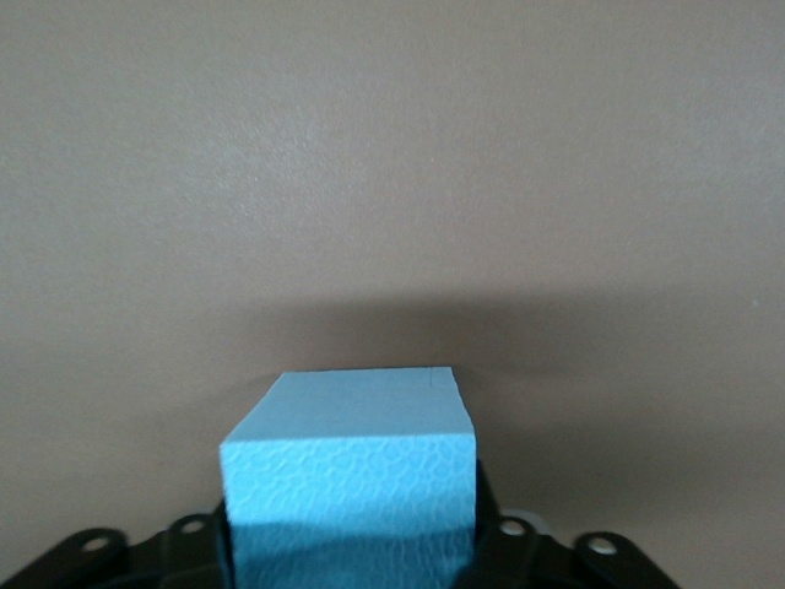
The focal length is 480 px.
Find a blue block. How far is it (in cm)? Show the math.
Location: (350, 484)
Edges: (223, 478), (475, 478)
Apparent span = 475 - 223 = 252 px
Physical span ≈ 6.1 cm
Depth = focal length × physical span / apparent span = 480 × 6.1 / 252 = 11.6 cm
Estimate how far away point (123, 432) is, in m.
0.18
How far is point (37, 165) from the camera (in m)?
0.17
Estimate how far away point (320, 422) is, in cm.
12.5
